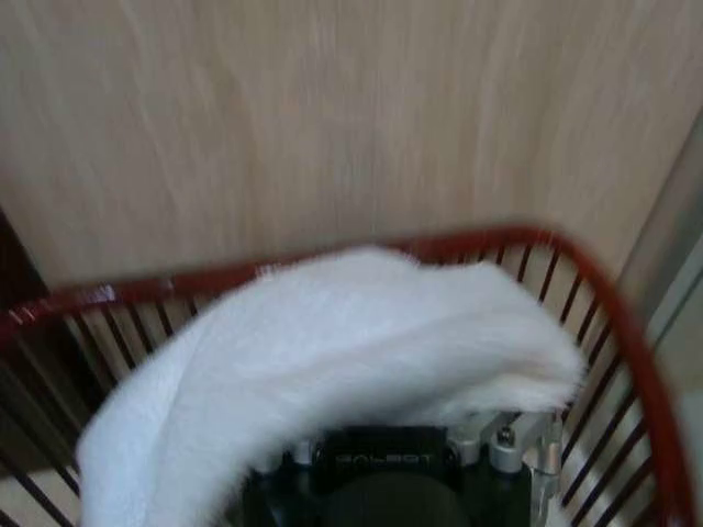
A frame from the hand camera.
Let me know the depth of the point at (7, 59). 17.3 cm
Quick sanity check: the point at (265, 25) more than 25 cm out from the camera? nope
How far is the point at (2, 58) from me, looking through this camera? 17.2 cm
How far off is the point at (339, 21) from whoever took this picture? 18.5 cm
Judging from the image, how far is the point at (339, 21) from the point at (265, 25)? 3.8 cm
